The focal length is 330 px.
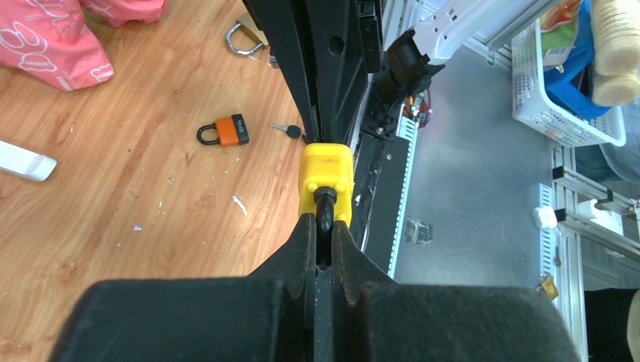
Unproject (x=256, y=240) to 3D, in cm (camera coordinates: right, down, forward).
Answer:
(-10.1, 8.1, 47.5)

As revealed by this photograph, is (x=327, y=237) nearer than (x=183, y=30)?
Yes

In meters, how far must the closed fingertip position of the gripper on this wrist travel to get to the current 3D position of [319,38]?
0.094

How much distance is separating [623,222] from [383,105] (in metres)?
0.710

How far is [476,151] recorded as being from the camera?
2.280 ft

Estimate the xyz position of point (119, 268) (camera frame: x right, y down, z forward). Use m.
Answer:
(-0.258, 0.105, 0.404)

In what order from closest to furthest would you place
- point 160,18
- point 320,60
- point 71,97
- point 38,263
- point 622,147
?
point 320,60 < point 38,263 < point 71,97 < point 160,18 < point 622,147

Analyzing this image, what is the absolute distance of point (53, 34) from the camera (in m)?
0.364

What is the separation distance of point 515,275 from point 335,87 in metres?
0.628

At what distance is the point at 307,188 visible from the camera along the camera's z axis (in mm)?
150

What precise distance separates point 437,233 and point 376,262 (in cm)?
14.0

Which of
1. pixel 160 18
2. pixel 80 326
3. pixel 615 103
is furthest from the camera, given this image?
pixel 615 103

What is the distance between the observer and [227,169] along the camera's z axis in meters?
0.490

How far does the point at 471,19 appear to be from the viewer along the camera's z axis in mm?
439

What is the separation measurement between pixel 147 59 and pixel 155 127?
11.4cm

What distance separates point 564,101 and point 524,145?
133 millimetres

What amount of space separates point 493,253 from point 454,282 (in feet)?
0.384

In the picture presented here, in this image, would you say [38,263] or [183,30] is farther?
[183,30]

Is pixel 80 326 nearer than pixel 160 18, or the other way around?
pixel 80 326

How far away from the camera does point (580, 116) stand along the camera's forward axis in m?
0.768

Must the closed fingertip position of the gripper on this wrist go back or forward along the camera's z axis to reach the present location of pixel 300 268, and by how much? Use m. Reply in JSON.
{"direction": "back", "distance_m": 0.062}

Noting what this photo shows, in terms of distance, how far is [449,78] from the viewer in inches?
28.78

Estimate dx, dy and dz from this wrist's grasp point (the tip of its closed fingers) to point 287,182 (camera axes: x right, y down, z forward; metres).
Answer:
(-0.061, -0.022, 0.370)

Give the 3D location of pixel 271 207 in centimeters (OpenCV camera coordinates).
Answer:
(-8.3, 3.4, 49.7)

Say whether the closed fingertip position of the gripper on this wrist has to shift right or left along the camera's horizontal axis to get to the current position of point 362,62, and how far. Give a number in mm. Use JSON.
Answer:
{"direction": "right", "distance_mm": 25}

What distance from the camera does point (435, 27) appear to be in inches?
18.66

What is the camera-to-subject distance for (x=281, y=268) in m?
0.087
